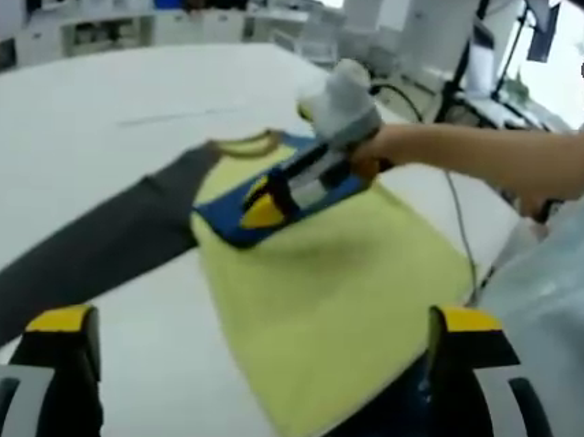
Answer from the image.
Q: Depth reading at the point at (92, 279), in mm? Digits only.
A: 253
Q: How far off is the point at (272, 193) from whoever took this picture, in mm? Digits only.
A: 307
Q: Report the depth value at the point at (242, 305). In mm, please. Digits only.
A: 288
Q: distance camera the point at (272, 99)
In mm, please. Digits only.
A: 677
Q: What distance separates the point at (82, 0) from the camera, in mm? Digits only.
A: 1250
